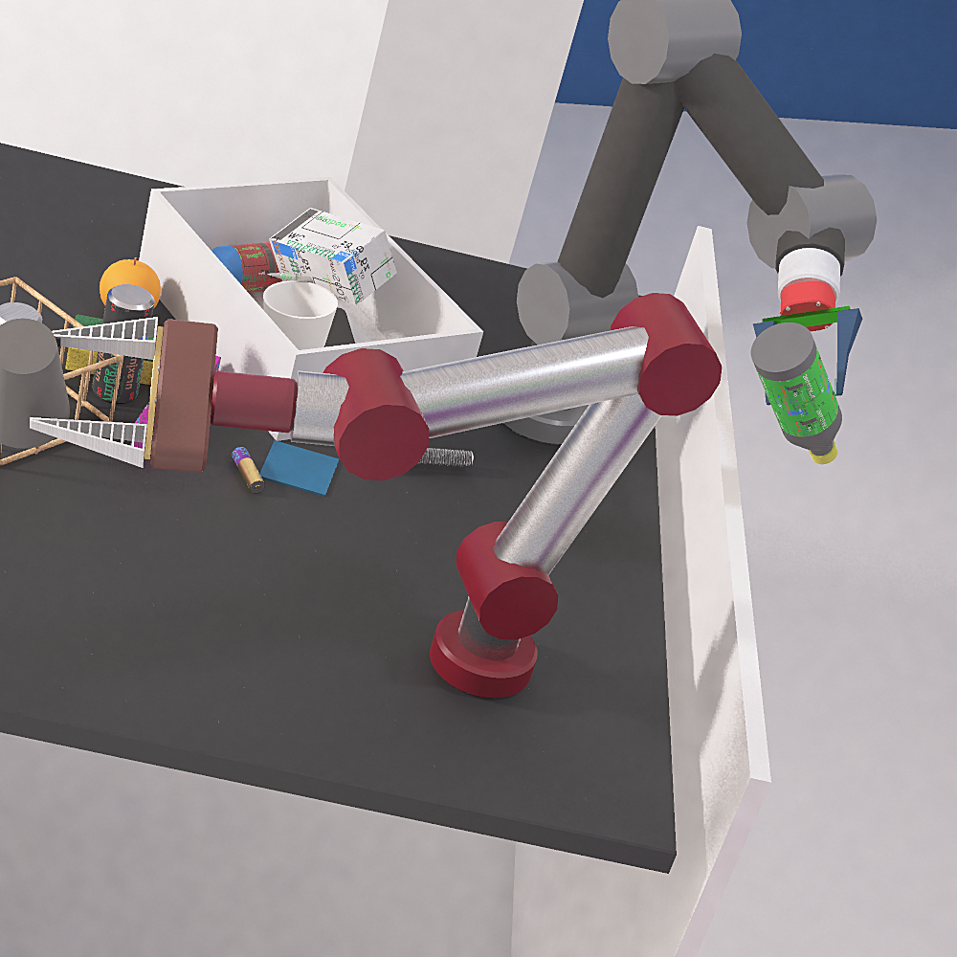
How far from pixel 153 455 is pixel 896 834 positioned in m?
2.060

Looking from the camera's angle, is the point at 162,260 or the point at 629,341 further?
the point at 162,260

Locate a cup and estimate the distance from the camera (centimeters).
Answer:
[301,312], 259.1 centimeters

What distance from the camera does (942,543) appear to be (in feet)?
14.150

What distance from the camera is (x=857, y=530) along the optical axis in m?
4.274

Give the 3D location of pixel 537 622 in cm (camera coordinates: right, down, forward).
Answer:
(5.9, 14.5, 212.2)

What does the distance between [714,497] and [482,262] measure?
2.201 feet

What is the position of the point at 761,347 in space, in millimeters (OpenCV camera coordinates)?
(296, -137, 2208)

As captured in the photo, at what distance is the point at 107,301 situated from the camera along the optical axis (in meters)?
2.370

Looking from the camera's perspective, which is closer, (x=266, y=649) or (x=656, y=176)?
(x=266, y=649)

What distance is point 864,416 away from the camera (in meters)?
4.669

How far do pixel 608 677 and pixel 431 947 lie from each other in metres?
0.969

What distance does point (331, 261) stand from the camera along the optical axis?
8.289 feet

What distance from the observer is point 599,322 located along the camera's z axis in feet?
8.239

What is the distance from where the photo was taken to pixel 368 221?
8.829 ft

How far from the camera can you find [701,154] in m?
5.632

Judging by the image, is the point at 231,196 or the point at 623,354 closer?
the point at 623,354

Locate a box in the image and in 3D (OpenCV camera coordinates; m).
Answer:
(335, 254), at (-0.171, -0.269, 2.528)

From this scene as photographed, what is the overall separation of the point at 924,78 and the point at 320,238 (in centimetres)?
390.8
